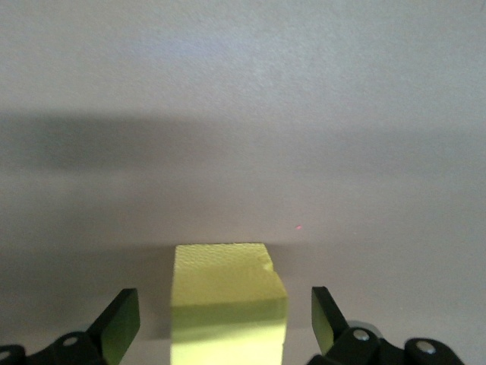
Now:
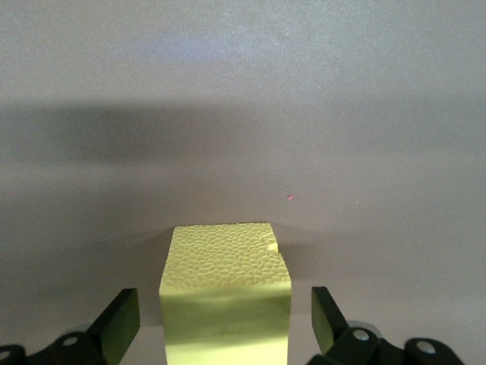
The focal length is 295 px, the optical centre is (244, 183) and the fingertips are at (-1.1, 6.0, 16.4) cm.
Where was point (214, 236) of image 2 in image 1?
[214, 255]
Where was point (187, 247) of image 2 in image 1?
[191, 265]
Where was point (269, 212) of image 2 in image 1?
[265, 232]
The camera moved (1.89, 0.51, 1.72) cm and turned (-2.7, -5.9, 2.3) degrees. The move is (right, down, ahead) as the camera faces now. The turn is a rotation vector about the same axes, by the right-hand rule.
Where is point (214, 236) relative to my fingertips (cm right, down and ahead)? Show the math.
In image 1: (214, 255)
Lens distortion: small
With the camera's turn undone = (214, 255) rotated by (2.7, 5.9, -2.3) degrees = (247, 241)
Disparity in x = 247 − 214 = 33 px
Pixels from centre = 247 − 244 = 3 px
Depth = (focal length × move right − pixels from centre × move ahead) / disparity = (295 × 1.89 − 3 × 1.72) / 33 = (557.55 − 5.16) / 33 = 552.39 / 33 = 16.7 cm
Right of the camera = (x − centre x) × depth / focal length = (214 − 244) × 16.7 / 295 = -1.7 cm
Down from the camera = (y − centre y) × depth / focal length = (236 − 183) × 16.7 / 295 = 3.0 cm
From the fingertips = (right, down, depth) − fingertips = (-1.7, 3.0, 16.7) − (-1.1, 6.0, 16.4) = (-0.6, -3.0, 0.3) cm
Is that point where the fingertips would close? no
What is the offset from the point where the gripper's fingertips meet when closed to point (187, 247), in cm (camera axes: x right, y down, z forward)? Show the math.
In image 1: (191, 265)
Lens distortion: small
With the camera's turn undone = (191, 265) rotated by (2.7, 5.9, -2.3) degrees = (225, 251)
Disparity in x = 225 − 187 = 38 px
Pixels from centre = 225 − 244 = -19 px
Depth = (focal length × move right − pixels from centre × move ahead) / disparity = (295 × 1.89 − (-19) × 1.72) / 38 = (557.55 − (-32.68)) / 38 = 590.23 / 38 = 15.5 cm
Right of the camera = (x − centre x) × depth / focal length = (187 − 244) × 15.5 / 295 = -3.0 cm
Down from the camera = (y − centre y) × depth / focal length = (247 − 183) × 15.5 / 295 = 3.4 cm
From the fingertips = (right, down, depth) − fingertips = (-3.0, 3.4, 15.5) − (-1.1, 6.0, 16.4) = (-1.9, -2.6, -0.9) cm
Is that point where the fingertips would close? no
